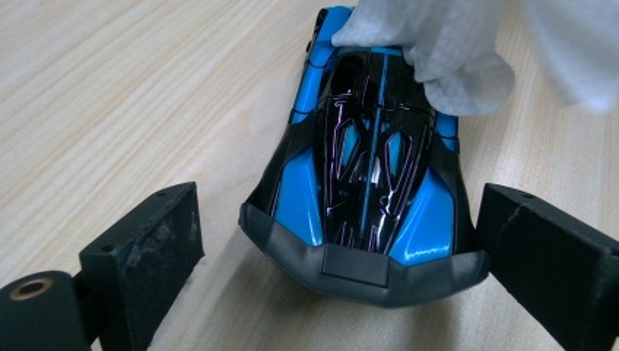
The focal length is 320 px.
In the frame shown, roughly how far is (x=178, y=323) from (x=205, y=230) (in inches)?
1.32

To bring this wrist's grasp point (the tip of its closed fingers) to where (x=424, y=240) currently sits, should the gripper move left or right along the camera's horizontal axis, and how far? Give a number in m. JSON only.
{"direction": "right", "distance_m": 0.023}

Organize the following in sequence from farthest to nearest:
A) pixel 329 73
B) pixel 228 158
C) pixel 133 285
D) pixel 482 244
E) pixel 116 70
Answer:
pixel 116 70 > pixel 228 158 > pixel 329 73 > pixel 482 244 > pixel 133 285

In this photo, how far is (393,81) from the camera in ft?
0.328

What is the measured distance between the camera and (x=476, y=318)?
10.7 centimetres

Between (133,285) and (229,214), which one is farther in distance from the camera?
(229,214)

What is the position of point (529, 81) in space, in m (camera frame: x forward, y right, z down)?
(0.162, 0.113, -0.049)

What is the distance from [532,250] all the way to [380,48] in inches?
2.93

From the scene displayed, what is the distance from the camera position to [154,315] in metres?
0.069

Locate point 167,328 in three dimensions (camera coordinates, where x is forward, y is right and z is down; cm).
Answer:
(10.6, -4.8, 5.1)

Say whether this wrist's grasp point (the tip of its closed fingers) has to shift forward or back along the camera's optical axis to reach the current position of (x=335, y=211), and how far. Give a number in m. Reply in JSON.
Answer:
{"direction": "back", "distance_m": 0.018}

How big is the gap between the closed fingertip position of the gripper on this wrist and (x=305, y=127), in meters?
0.027

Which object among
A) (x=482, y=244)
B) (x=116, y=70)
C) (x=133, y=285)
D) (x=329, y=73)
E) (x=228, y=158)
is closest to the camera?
(x=133, y=285)

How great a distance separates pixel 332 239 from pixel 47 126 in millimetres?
149

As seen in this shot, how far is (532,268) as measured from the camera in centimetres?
7.3

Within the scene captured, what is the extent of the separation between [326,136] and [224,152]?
0.056 metres

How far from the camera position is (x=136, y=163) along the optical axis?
13.9cm

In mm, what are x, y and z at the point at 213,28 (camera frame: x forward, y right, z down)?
(184, -56, -86)

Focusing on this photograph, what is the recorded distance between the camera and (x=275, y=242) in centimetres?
8.6

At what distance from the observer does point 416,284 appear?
0.270 feet

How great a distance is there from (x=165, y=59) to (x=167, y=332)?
137 mm

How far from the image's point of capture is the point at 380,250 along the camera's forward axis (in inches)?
3.52

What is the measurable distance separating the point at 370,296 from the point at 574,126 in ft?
0.454

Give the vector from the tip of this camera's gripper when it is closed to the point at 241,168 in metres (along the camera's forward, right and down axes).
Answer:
(0.024, -0.039, -0.010)

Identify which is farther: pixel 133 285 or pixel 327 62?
pixel 327 62

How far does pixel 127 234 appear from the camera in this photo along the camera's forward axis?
63mm

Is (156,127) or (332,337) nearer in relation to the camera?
(332,337)
